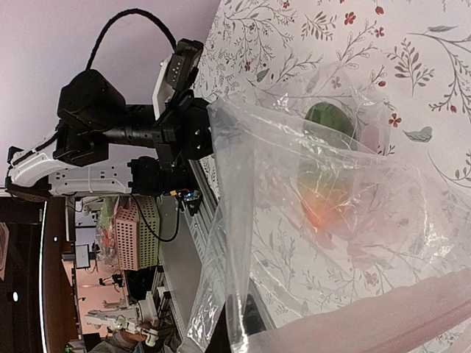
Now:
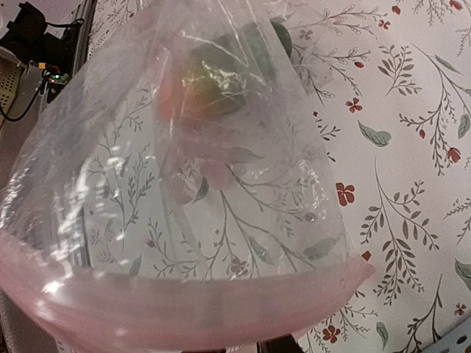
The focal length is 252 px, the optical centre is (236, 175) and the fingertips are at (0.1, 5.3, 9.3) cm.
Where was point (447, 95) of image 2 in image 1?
[456, 58]
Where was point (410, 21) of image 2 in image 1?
[394, 12]
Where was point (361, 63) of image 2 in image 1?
[383, 81]
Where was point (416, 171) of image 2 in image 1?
[464, 144]
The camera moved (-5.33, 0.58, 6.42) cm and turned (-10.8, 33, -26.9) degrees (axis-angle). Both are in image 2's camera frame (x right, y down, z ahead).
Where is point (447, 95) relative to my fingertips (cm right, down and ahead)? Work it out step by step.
Same point in image 1: (456, 58)
Lens distortion: significant, but it mostly cancels in the depth
With the camera's turn undone = (456, 58) rotated by (10.8, -33, 26.9) degrees = (311, 101)
Parallax in x = 311 - 447 = -136 px
Pixels from centre = 311 - 236 = 75 px
Depth = (focal length * move right - pixels from centre * move ahead) / parallax = (252 * (-5.33) - 75 * 6.42) / (-136) = (-1343.16 - 481.5) / (-136) = -1824.66 / (-136) = 13.4 cm
Right of the camera ~ 15.6 cm
Down from the camera ~ -5.9 cm
Offset = (right, down, depth) - fingertips = (15.6, -5.9, 13.4) - (0.1, 5.3, 9.3) = (15.5, -11.2, 4.1) cm
Between the fingers? no
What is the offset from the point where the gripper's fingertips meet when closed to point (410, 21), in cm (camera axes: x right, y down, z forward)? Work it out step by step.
Same point in image 1: (394, 12)
Lens distortion: significant, but it mostly cancels in the depth
With the camera's turn undone = (394, 12) rotated by (10.8, -33, 26.9) degrees = (300, 36)
Parallax in x = 300 - 410 = -110 px
Pixels from centre = 300 - 236 = 64 px
Depth = (focal length * move right - pixels from centre * move ahead) / parallax = (252 * (-5.33) - 64 * 6.42) / (-110) = (-1343.16 - 410.88) / (-110) = -1754.04 / (-110) = 15.9 cm
Right of the camera ~ 15.7 cm
Down from the camera ~ -13.9 cm
Offset = (right, down, depth) - fingertips = (15.7, -13.9, 15.9) - (0.1, 5.3, 9.3) = (15.6, -19.2, 6.6) cm
Between the fingers? no
